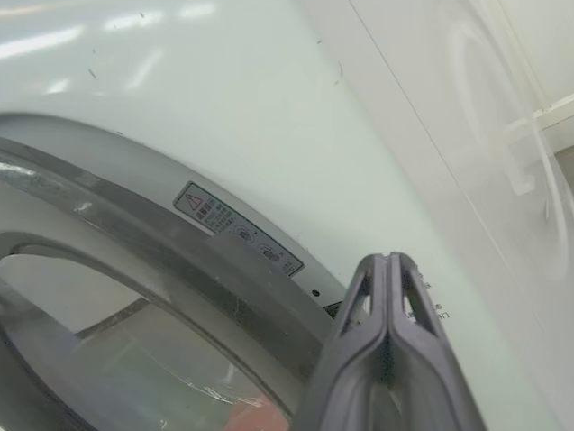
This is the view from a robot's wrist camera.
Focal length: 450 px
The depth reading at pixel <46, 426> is 482 mm.
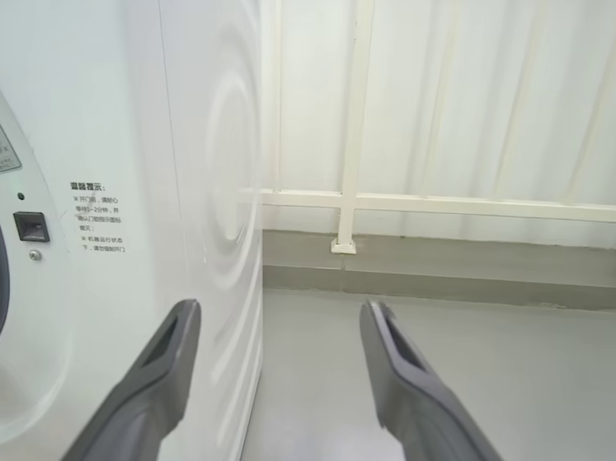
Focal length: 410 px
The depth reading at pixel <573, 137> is 1047 mm.
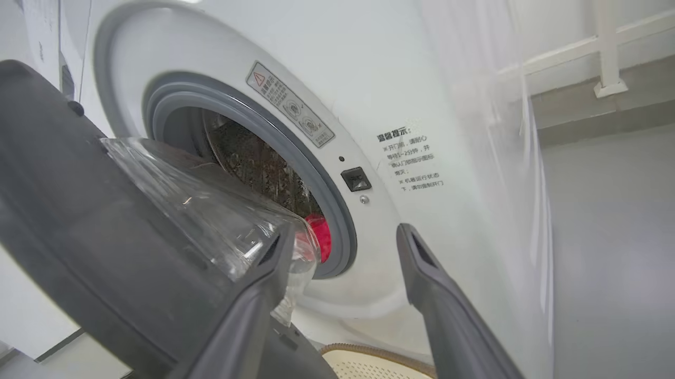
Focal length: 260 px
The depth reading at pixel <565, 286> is 454 mm.
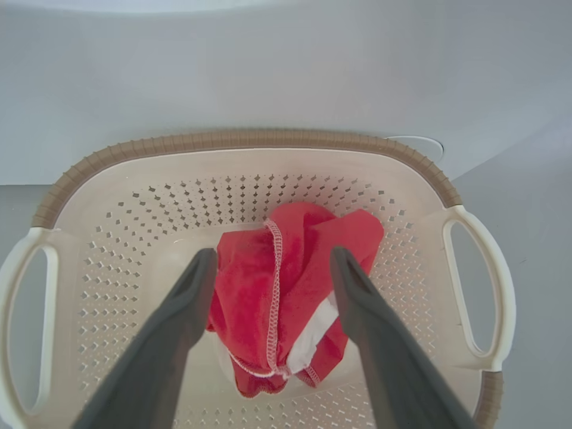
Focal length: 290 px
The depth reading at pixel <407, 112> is 204 mm.
